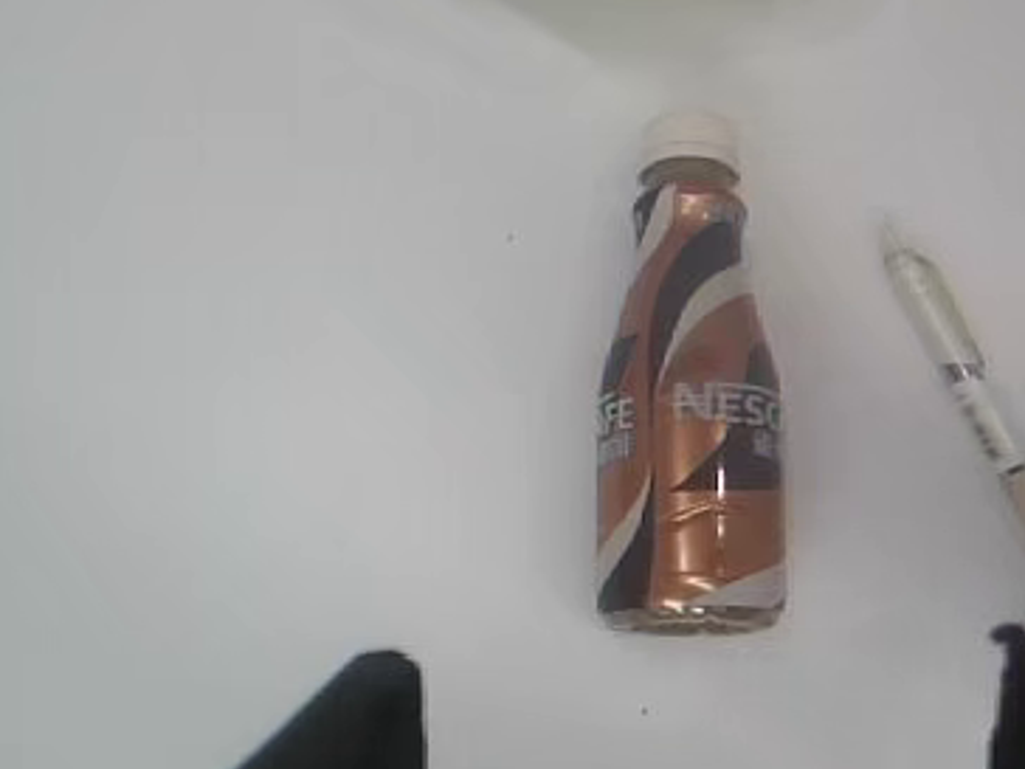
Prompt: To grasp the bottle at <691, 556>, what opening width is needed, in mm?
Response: 51

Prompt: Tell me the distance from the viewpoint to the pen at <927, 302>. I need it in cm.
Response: 47.0

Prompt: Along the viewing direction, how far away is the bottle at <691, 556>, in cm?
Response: 39.4

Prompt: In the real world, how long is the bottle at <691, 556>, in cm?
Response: 16.5

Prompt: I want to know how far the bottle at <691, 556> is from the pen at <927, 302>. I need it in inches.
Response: 5.3

